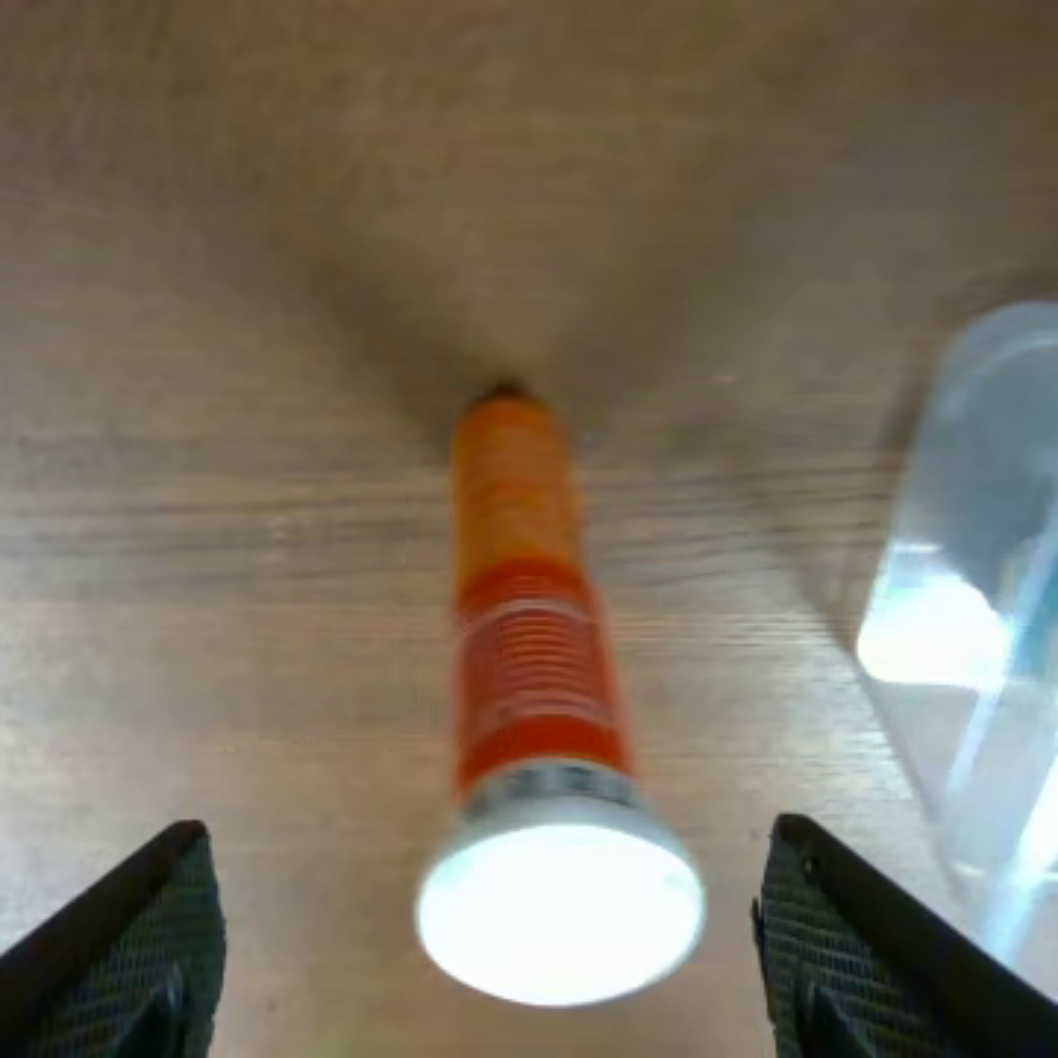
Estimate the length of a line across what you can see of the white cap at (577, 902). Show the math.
True span ≈ 3.5 cm
Edge pixels: (418, 902), (703, 902)
Span in the image = 703 - 418 = 285 px
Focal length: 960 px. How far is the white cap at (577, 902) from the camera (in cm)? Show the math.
Distance = focal length * true span / span in the image = 960 * 3.5 / 285 = 11.8 cm
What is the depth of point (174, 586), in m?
0.255
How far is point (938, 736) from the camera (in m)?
0.286
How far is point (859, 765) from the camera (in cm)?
29.3
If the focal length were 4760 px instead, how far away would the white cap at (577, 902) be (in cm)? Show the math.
Distance = focal length * true span / span in the image = 4760 * 3.5 / 285 = 58.5 cm
